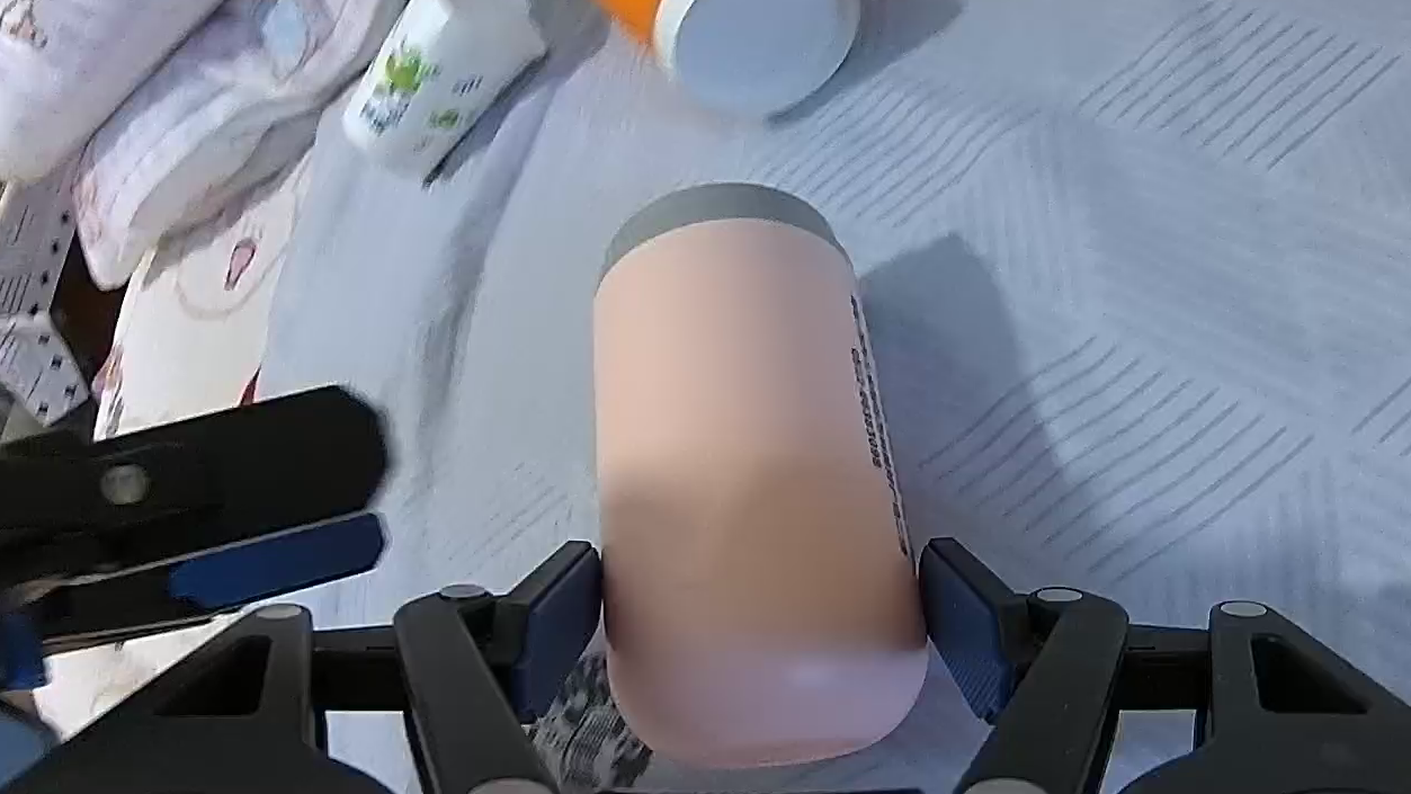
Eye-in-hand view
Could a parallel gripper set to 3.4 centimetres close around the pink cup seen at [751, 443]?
no
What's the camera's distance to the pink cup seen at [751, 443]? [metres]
0.13 metres
